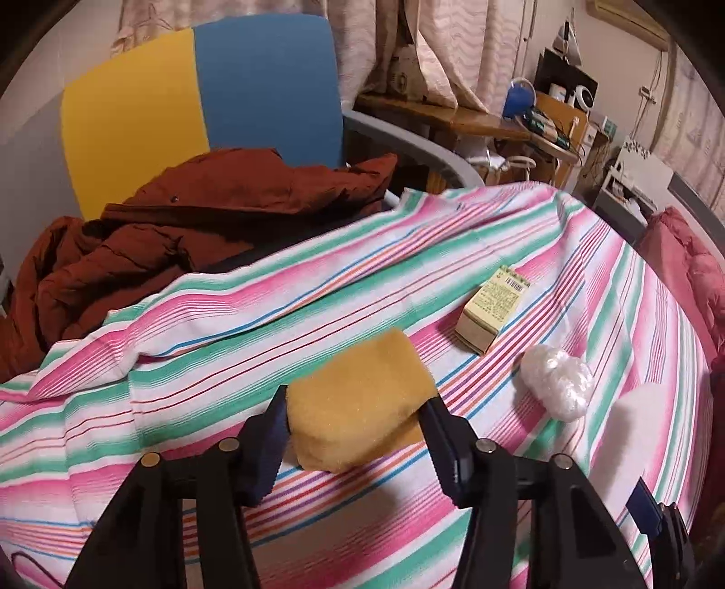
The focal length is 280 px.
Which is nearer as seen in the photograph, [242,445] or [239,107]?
[242,445]

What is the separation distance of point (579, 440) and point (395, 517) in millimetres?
143

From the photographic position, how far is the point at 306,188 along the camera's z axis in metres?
0.304

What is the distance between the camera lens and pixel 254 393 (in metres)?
0.158

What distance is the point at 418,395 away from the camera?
110 millimetres

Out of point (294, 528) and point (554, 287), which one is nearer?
point (294, 528)

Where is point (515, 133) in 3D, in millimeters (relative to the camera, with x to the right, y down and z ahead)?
(543, -624, 682)

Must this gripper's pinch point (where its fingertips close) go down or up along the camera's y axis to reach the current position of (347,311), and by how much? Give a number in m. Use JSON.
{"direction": "up", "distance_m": 0.038}

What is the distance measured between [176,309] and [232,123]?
23.04 inches

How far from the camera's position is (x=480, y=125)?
2.023 ft

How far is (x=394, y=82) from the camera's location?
29.34 inches

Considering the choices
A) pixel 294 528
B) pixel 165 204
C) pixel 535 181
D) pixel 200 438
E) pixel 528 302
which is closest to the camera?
pixel 294 528

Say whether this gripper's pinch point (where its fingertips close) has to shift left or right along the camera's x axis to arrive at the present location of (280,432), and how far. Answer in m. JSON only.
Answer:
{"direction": "left", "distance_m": 0.028}

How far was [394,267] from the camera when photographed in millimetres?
232

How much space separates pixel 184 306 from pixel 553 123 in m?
1.840

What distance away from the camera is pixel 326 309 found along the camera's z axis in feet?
0.661

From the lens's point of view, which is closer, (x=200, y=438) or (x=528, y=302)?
(x=200, y=438)

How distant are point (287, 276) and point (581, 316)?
0.277 meters

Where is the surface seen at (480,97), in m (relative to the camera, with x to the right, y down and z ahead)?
(0.574, -1.010, 0.893)

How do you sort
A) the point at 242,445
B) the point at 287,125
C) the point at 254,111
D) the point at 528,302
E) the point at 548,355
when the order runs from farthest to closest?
the point at 287,125 → the point at 254,111 → the point at 528,302 → the point at 548,355 → the point at 242,445

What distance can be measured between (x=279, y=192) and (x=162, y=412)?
0.860ft

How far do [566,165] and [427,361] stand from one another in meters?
1.964

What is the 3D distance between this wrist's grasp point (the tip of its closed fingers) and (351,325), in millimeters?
70

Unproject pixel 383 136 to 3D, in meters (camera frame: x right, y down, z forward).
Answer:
(0.064, -0.424, 0.554)

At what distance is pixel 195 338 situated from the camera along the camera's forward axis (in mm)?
168

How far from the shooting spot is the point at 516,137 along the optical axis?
2.285 feet

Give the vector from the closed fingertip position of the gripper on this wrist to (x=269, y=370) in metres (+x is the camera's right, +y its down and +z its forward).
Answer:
(-0.055, 0.000, 0.038)
